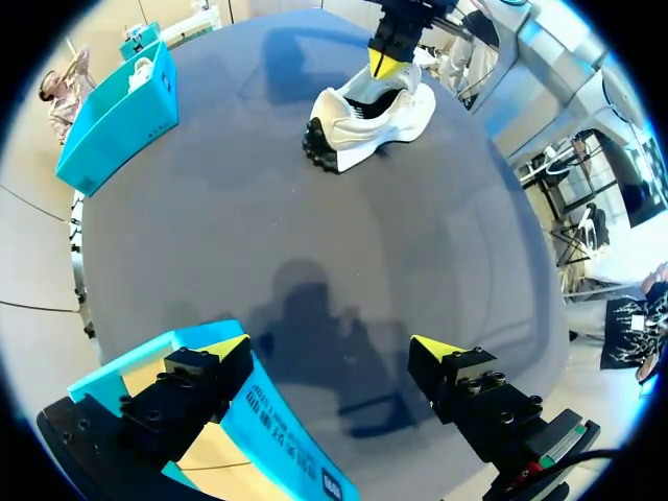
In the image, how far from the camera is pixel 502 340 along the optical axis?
0.29 meters

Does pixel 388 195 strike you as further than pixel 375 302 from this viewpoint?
Yes

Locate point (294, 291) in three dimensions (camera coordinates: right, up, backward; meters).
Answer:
(-0.048, -0.046, -0.277)

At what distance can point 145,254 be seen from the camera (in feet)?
0.86

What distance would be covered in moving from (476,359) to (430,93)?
44.2 centimetres

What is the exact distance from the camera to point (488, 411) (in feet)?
0.13

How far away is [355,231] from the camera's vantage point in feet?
0.98

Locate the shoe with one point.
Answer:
(371, 119)

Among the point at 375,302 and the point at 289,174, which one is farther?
the point at 289,174

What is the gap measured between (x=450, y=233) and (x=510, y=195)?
22.7 centimetres

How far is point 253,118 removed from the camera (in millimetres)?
327

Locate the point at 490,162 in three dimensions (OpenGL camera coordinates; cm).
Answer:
(34.8, 20.5, -36.3)

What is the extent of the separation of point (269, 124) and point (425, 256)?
0.34 m

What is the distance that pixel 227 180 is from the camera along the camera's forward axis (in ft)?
0.98

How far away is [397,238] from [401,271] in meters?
0.05

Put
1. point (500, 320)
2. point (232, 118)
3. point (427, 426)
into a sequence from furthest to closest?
point (232, 118) → point (500, 320) → point (427, 426)

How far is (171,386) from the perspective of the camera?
1.88 inches

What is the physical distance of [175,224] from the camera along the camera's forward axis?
0.28 metres
